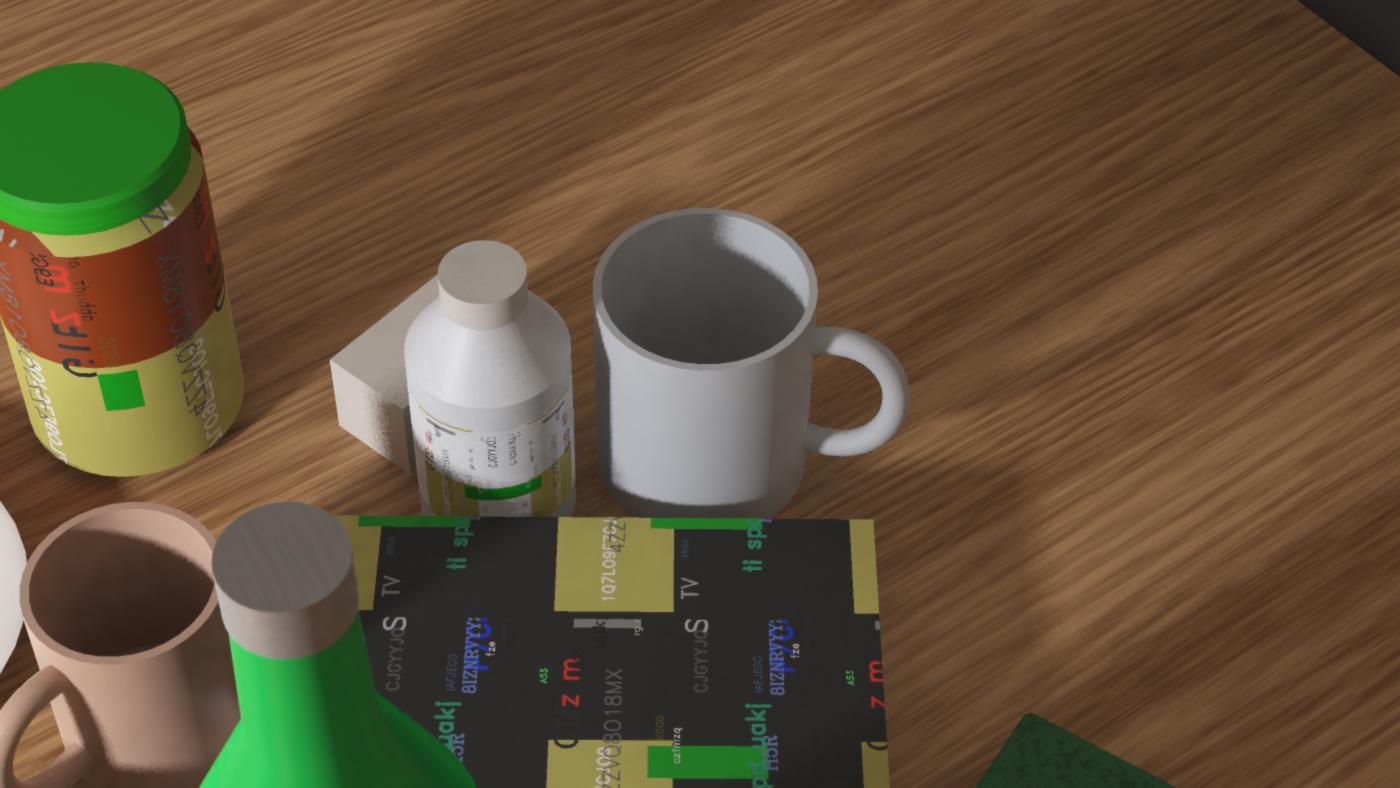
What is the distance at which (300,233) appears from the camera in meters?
1.02

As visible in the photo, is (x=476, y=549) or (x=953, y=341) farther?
(x=953, y=341)

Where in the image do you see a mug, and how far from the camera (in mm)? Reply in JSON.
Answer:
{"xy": [123, 609], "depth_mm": 860}

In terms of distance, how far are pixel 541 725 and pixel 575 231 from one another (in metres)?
0.26

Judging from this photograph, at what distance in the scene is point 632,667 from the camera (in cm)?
84.9

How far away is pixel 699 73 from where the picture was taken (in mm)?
1089

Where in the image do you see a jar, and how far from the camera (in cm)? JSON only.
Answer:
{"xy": [113, 272], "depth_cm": 84.8}

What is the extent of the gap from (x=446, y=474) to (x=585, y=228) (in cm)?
17.9

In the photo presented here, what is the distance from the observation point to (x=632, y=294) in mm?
915

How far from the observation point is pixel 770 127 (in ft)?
3.50

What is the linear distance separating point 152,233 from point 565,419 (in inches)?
6.16

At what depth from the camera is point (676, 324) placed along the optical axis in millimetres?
942

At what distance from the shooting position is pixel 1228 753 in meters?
0.86

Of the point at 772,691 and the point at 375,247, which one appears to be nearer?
the point at 772,691

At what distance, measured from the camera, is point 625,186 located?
1.04m

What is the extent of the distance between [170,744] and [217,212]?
0.929 ft

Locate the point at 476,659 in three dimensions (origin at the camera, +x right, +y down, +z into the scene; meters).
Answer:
(-0.077, 0.091, 0.851)

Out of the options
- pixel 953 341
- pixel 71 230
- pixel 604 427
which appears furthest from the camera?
pixel 953 341

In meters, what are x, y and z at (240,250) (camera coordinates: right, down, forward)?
(-0.188, -0.059, 1.013)
